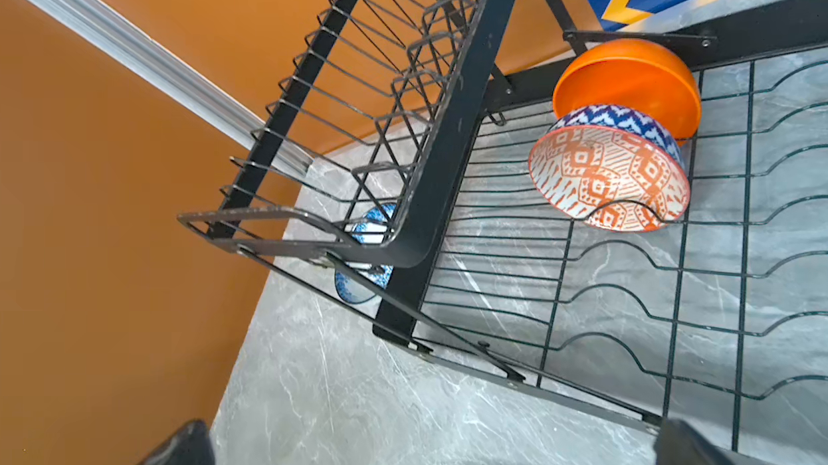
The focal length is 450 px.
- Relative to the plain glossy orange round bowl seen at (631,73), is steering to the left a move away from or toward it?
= away from
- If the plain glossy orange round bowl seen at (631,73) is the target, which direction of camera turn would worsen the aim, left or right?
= left
